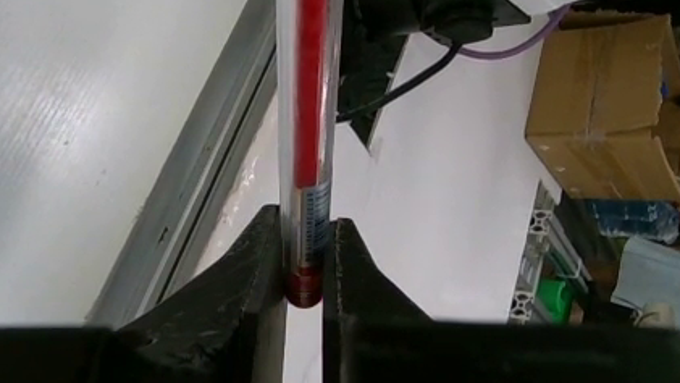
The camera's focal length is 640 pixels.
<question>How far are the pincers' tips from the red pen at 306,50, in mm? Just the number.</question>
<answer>63</answer>
